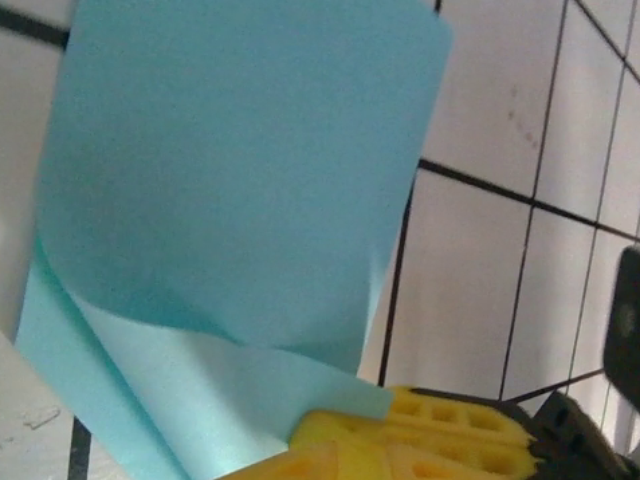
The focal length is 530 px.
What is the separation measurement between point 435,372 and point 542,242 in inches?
4.07

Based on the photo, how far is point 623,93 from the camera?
0.324 meters

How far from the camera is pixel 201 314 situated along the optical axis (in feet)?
0.411

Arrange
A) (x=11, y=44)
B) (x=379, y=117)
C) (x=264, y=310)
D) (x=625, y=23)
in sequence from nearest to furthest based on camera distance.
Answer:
1. (x=11, y=44)
2. (x=264, y=310)
3. (x=379, y=117)
4. (x=625, y=23)

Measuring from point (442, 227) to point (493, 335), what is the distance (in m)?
0.073

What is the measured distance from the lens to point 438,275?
19.7 cm

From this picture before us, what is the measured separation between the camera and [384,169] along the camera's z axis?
16.7cm

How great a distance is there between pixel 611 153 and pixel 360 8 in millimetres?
242

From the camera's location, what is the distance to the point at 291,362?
0.479 ft

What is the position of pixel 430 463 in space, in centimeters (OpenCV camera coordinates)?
(1.7, 3.4, 7.8)

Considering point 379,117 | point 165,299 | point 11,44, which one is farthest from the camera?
point 379,117

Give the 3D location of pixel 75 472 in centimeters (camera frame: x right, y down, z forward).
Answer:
(-5.0, 4.8, 10.8)

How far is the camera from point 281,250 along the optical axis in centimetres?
14.0

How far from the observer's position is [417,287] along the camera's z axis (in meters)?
0.188

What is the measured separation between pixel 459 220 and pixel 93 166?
139 millimetres

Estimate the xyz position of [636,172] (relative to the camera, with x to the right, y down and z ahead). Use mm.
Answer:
(228, -49, 371)

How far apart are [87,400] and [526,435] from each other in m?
0.115

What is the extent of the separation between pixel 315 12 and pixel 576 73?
0.185 metres

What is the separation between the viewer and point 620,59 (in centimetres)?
31.4

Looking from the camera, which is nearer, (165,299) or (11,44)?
(11,44)

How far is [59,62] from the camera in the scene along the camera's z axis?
99 millimetres

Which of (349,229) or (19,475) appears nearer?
(19,475)

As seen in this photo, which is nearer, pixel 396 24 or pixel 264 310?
pixel 264 310
